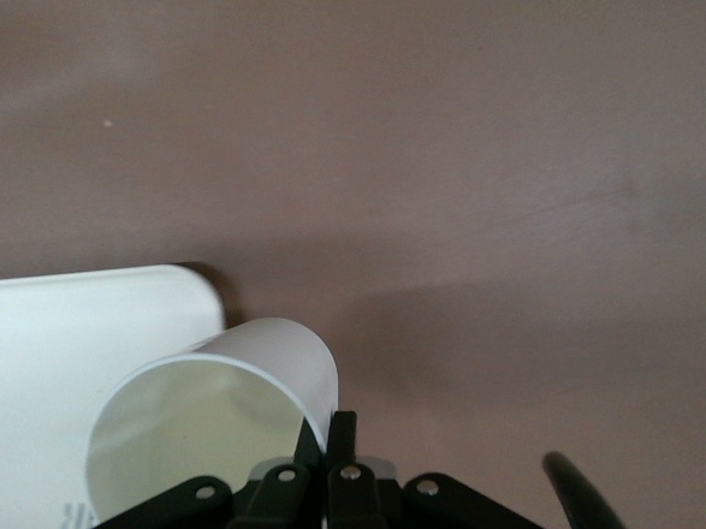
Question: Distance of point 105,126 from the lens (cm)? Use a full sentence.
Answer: The camera sees point 105,126 at a depth of 28.6 centimetres.

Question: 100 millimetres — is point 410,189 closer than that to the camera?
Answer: No

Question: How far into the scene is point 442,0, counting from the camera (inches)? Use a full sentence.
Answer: Point 442,0 sits 10.4 inches from the camera.

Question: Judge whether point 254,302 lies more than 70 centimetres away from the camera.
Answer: No

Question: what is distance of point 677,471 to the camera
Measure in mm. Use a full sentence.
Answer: Point 677,471 has a depth from the camera of 265 millimetres.

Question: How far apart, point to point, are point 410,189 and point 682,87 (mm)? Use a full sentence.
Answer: A straight line from point 410,189 to point 682,87 would be 161 millimetres long.

